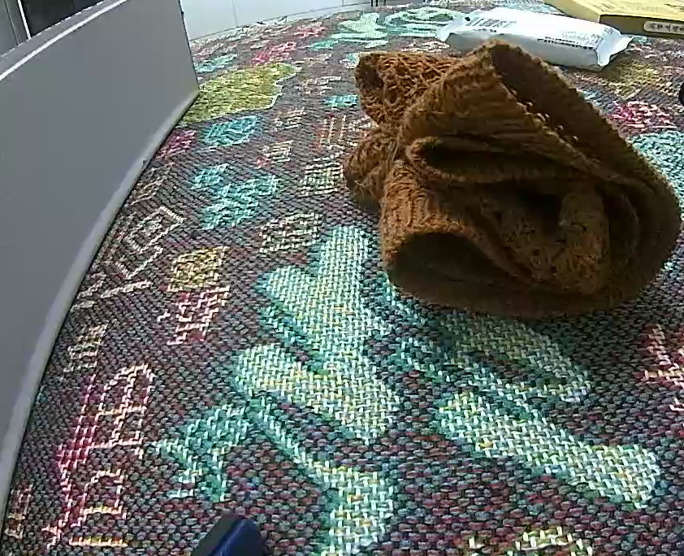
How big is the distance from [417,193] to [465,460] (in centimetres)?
7.3

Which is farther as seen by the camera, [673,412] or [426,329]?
[426,329]

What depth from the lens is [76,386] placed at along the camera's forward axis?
0.550ft

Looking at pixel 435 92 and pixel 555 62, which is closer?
pixel 435 92

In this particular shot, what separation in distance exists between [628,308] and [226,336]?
134 millimetres

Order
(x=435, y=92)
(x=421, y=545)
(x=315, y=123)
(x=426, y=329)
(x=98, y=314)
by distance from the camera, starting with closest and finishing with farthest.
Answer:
(x=421, y=545) → (x=435, y=92) → (x=426, y=329) → (x=98, y=314) → (x=315, y=123)

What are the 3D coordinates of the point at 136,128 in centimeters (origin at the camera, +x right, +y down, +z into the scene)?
(-12.8, -9.3, 27.7)

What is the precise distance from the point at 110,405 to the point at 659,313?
0.615ft

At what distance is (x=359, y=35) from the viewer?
0.415m

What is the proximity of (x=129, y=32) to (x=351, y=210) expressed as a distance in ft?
0.635

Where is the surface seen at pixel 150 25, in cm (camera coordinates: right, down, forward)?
(-13.5, -16.9, 28.6)

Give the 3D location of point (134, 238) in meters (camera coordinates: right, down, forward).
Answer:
(-0.102, -0.022, 0.230)

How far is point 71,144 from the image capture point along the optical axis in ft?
0.693

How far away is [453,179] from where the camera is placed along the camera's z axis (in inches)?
5.03

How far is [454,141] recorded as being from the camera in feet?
0.413

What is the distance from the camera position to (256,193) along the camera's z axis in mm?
232

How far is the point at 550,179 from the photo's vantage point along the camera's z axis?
121mm

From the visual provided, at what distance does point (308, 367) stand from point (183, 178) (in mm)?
160

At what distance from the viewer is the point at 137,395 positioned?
0.157 m

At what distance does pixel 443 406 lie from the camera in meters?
0.130

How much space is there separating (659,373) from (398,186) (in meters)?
0.094

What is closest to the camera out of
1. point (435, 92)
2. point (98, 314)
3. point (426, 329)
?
point (435, 92)

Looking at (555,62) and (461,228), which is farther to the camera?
(555,62)
